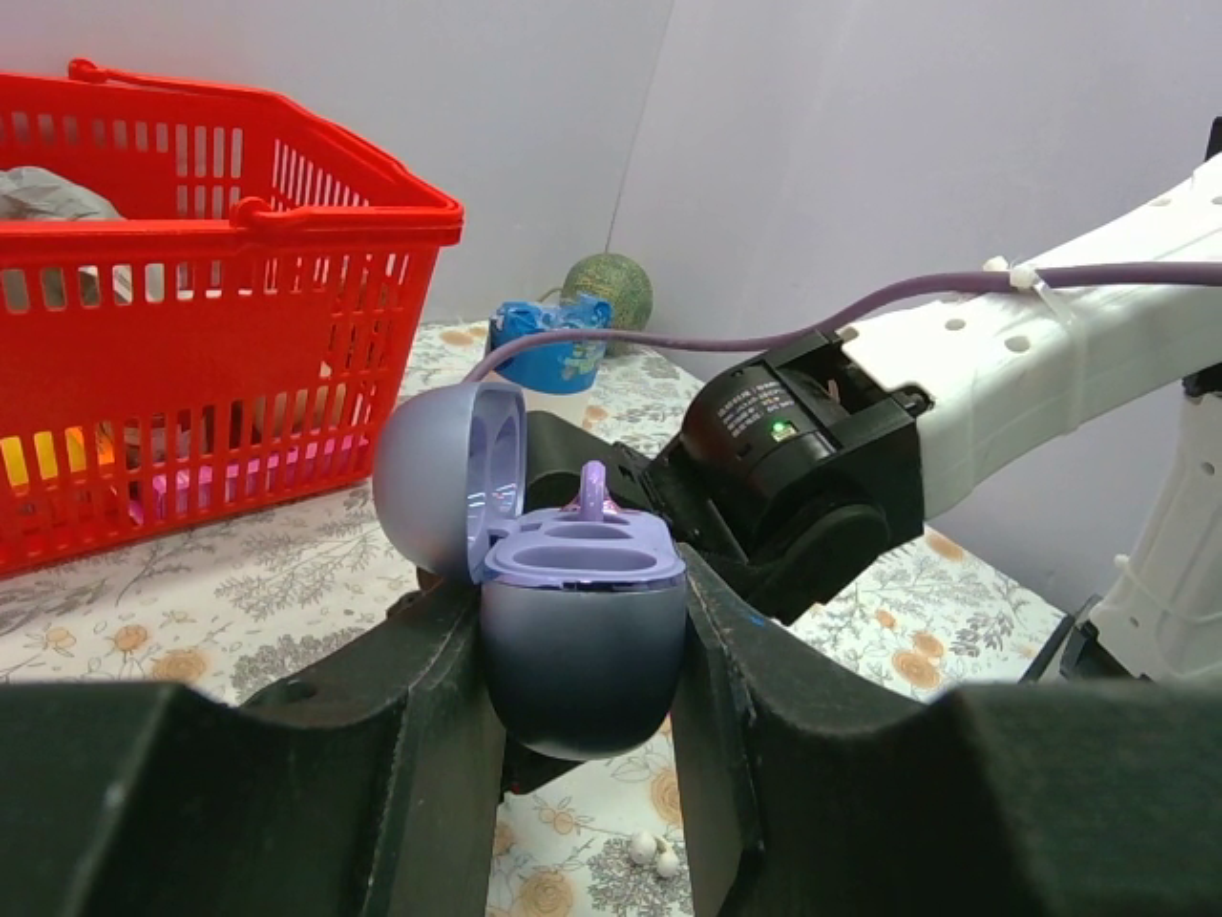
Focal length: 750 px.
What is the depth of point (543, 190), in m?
0.955
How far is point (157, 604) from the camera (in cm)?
47.2
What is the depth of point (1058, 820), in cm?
3.0
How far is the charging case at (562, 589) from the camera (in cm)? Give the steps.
Real span ≈ 5.2 cm
Opposite edges: (439, 388), (651, 735)
Apparent span = √((651 − 439)² + (735 − 388)²) = 407 px
Depth = focal length × real span / apparent span = 750 × 5.2 / 407 = 9.6 cm
